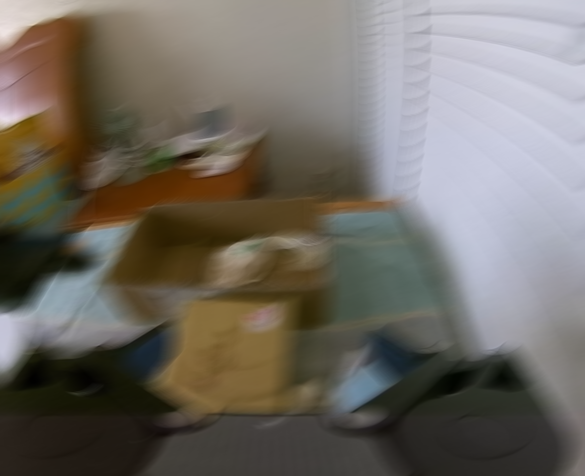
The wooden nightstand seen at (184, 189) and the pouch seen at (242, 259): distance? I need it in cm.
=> About 42.6 centimeters.
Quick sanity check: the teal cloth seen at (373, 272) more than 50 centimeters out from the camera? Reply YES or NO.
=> NO.
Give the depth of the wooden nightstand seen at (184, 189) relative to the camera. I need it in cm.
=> 67.8 centimeters, roughly.
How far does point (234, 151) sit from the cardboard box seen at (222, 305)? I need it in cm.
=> About 62.7 centimeters.
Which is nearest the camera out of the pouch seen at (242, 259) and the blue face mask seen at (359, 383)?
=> Pretty sure it's the blue face mask.
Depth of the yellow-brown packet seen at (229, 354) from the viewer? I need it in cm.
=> Maybe 20.8 centimeters.
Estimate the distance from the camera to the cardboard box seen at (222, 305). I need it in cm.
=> Close to 24.6 centimeters.
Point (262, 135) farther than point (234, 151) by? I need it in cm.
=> Approximately 15.1 centimeters.
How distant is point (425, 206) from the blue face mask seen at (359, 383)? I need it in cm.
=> Roughly 29.2 centimeters in a straight line.
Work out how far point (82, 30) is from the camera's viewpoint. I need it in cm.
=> 61.6 centimeters.
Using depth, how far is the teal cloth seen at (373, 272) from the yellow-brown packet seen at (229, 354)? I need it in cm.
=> The distance is about 19.8 centimeters.
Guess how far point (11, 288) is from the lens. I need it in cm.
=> 48.4 centimeters, roughly.
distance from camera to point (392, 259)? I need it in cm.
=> I'd say 35.7 centimeters.
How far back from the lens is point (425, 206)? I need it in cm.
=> It's roughly 40.4 centimeters from the lens.
